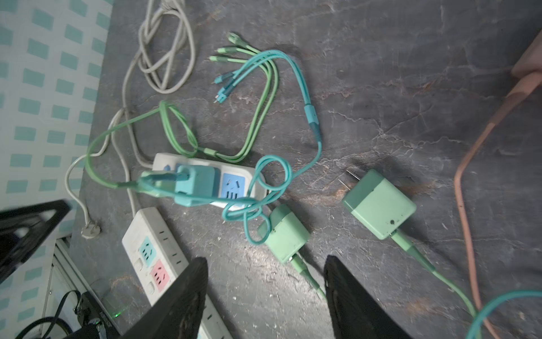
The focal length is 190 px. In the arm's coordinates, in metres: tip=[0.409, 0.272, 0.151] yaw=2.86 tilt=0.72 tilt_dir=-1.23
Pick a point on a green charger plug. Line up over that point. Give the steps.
Green charger plug: at (288, 236)
Spot straight below the gripper: (317, 221)
Error right in the picture ≈ -0.025 m
Error up in the picture ≈ -0.011 m
Picture right, in the arm's axes = (cos(yaw), sin(yaw)) = (cos(2.86), sin(2.86)) = (-0.961, 0.278)
Picture up, in the arm's axes = (-sin(yaw), cos(yaw)) = (-0.278, -0.961)
Move = error right × picture right + error up × picture up = -0.025 × (-0.961, 0.278) + (-0.011) × (-0.278, -0.961) = (0.027, 0.004) m
Target = tip + move = (0.409, 0.272) + (0.027, 0.004) = (0.436, 0.276) m
Length of the move = √(0.027² + 0.004²) = 0.027 m
Lined up to begin with (within 0.02 m)? 0.027 ≥ 0.02, so no
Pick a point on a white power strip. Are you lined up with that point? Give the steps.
White power strip: at (159, 260)
Spot straight below the gripper: (317, 221)
Error right in the picture ≈ -0.233 m
Error up in the picture ≈ -0.068 m
Picture right, in the arm's axes = (cos(yaw), sin(yaw)) = (cos(2.86), sin(2.86)) = (-0.961, 0.278)
Picture up, in the arm's axes = (-sin(yaw), cos(yaw)) = (-0.278, -0.961)
Move = error right × picture right + error up × picture up = -0.233 × (-0.961, 0.278) + (-0.068) × (-0.278, -0.961) = (0.243, 0.001) m
Target = tip + move = (0.409, 0.272) + (0.243, 0.001) = (0.652, 0.273) m
Length of the move = √(0.243² + 0.001²) = 0.243 m
Lined up (within 0.02 m)? 0.243 ≥ 0.02, so no
